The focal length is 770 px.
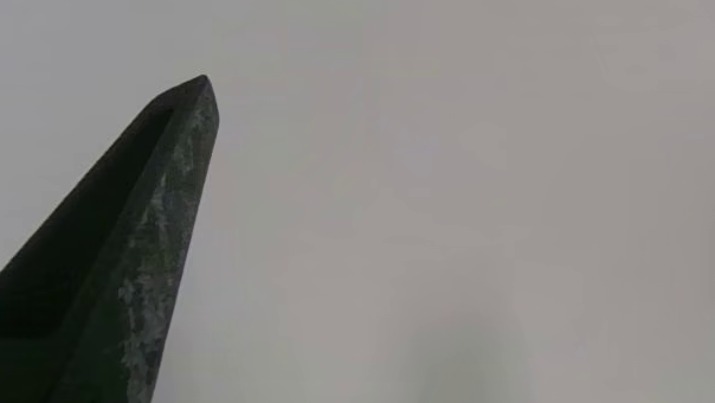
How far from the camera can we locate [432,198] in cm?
29.4

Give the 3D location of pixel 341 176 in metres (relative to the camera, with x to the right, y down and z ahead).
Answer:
(-0.006, -0.011, 0.311)

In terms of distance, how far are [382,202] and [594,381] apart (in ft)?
0.339

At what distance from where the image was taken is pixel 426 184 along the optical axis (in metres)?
0.298

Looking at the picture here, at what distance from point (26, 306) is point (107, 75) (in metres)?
0.316

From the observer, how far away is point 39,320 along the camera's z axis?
81 mm

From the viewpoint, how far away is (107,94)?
0.371m

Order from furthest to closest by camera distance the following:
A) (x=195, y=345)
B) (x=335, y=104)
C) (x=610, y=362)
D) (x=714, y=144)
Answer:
(x=335, y=104), (x=195, y=345), (x=714, y=144), (x=610, y=362)

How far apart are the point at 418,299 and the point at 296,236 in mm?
57

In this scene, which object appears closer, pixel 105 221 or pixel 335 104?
pixel 105 221

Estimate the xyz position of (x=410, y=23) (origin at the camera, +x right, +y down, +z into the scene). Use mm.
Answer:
(24, -81, 341)

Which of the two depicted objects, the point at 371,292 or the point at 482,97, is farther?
the point at 482,97

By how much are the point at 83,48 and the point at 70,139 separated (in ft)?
0.185

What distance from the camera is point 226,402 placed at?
0.279 metres

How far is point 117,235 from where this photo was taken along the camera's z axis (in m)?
0.091

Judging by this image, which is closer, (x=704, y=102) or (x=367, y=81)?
(x=704, y=102)

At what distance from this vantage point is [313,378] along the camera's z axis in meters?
0.273

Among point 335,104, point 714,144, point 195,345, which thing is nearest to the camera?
point 714,144

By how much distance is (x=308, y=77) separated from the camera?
341 mm

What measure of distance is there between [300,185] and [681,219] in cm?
14.8

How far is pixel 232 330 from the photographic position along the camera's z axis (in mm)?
292

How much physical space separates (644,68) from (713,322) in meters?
0.107

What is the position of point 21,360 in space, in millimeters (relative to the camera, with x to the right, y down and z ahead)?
(-31, 15, 76)
